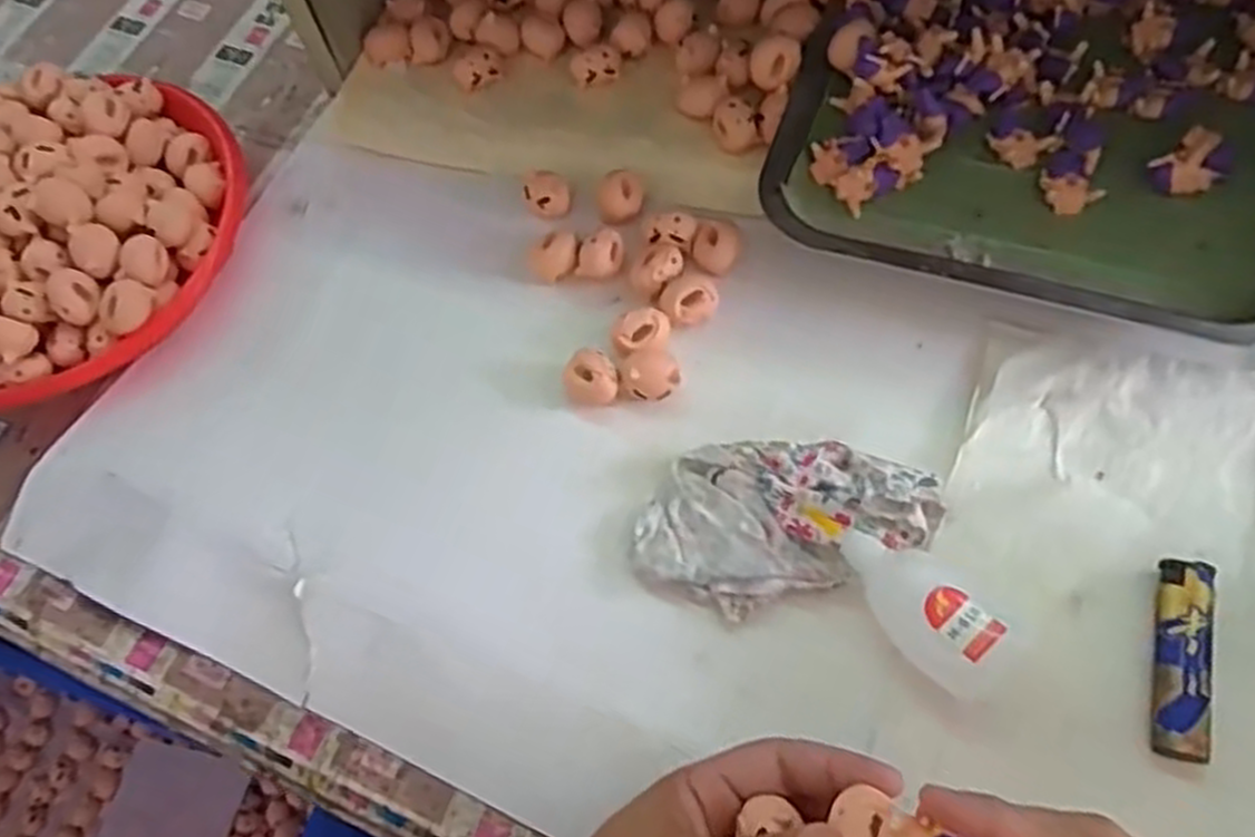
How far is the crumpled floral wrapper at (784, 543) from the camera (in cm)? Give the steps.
Opposite edges: (638, 576), (929, 473)
Actual size ≈ 14.3 cm
Size in the image = √((929 − 638)² + (576 − 473)²) = 309 px
Focal length ≈ 880 px
Depth = focal length × actual size / size in the image = 880 × 14.3 / 309 = 40.7 cm
